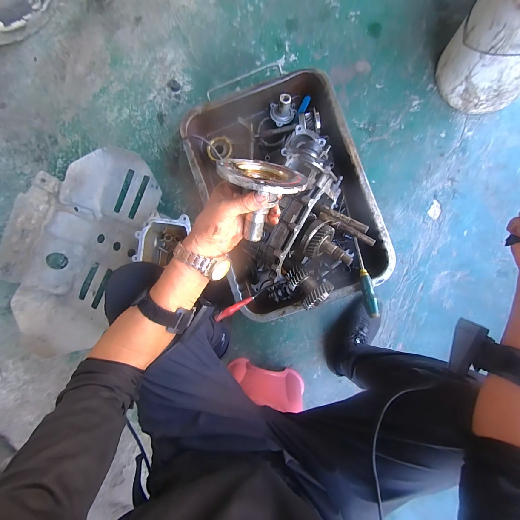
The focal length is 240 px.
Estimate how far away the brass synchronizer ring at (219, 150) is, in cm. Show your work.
Edge pixels: (206, 148), (232, 148)
Real size across the view ≈ 8.1 cm
Size in the image = 232 - 206 = 26 px
Depth = focal length * real size / size in the image = 240 * 8.1 / 26 = 74.8 cm
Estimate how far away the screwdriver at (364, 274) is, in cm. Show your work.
Edge pixels: (353, 237), (378, 317)
Real size across the view ≈ 21.9 cm
Size in the image = sqrt((378 - 353)^2 + (317 - 237)^2) = 84 px
Depth = focal length * real size / size in the image = 240 * 21.9 / 84 = 62.6 cm
